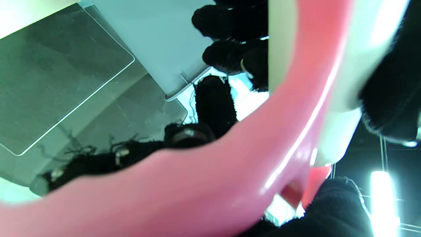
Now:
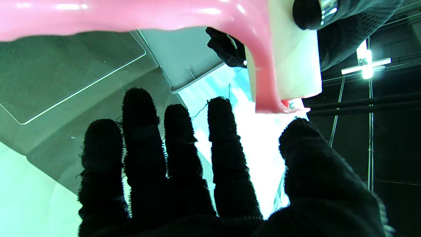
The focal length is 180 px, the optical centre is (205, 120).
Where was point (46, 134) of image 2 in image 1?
[45, 161]
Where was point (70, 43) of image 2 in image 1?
[54, 63]
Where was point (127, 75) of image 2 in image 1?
[119, 86]
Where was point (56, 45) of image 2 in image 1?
[40, 67]
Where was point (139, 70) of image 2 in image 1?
[131, 78]
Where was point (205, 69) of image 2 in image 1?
[196, 72]
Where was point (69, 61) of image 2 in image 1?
[56, 81]
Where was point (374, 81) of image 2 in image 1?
hidden
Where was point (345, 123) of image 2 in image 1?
hidden
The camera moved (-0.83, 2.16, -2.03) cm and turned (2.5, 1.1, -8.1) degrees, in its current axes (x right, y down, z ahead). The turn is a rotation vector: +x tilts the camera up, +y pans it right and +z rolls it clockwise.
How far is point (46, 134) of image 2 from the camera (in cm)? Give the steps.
Same point in image 1: (45, 161)
Lens distortion: small
Without the rotation = (45, 161) rotated by (-2.5, -1.1, 8.1) degrees = (32, 146)
Disparity in x = 32 − 46 = -14 px
Pixels from centre = 32 − 205 = -173 px
Depth = (focal length × move right − pixels from centre × move ahead) ÷ disparity = (180 × (-0.83) − (-173) × (-2.03)) ÷ (-14) = (-149.4 − 351.19) ÷ (-14) = -500.59 ÷ (-14) = 35.8 cm
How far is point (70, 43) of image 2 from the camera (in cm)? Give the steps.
Same point in image 1: (54, 63)
Lens distortion: small
Without the rotation = (54, 63) rotated by (-2.5, -1.1, 8.1) degrees = (59, 50)
Disparity in x = 59 − 70 = -11 px
Pixels from centre = 59 − 205 = -146 px
Depth = (focal length × move right − pixels from centre × move ahead) ÷ disparity = (180 × (-0.83) − (-146) × (-2.03)) ÷ (-11) = (-149.4 − 296.38) ÷ (-11) = -445.78 ÷ (-11) = 40.5 cm
